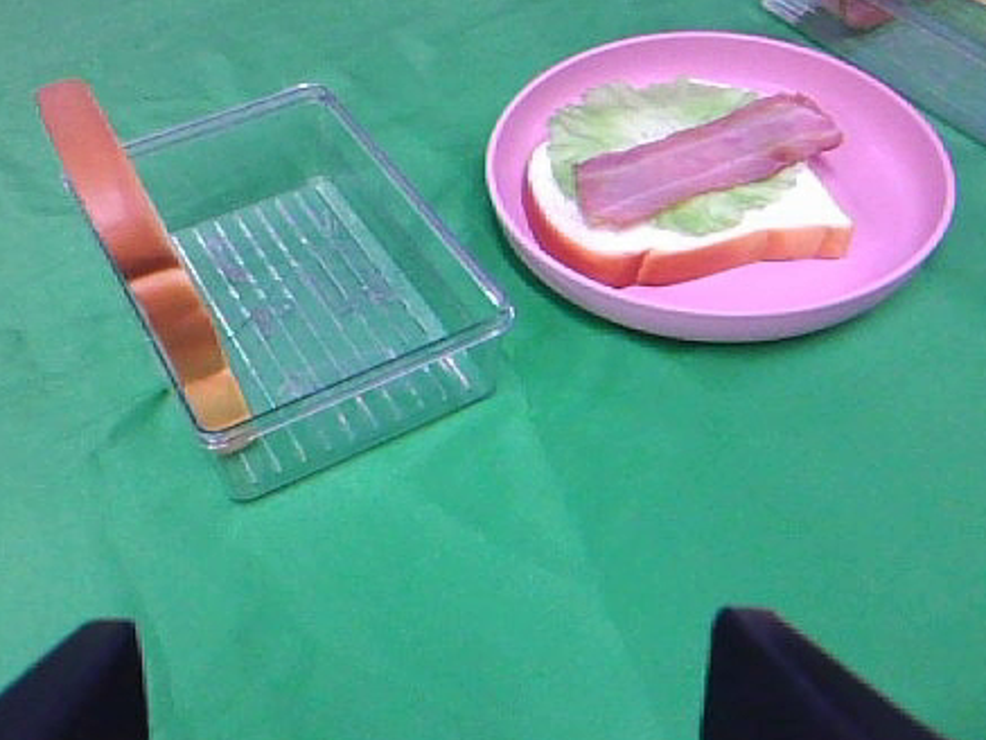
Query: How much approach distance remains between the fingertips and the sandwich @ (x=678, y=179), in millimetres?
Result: Still 401 mm.
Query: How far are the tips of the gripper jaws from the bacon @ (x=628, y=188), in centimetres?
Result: 41.1 cm.
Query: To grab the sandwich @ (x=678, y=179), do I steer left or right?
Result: Hmm, right.
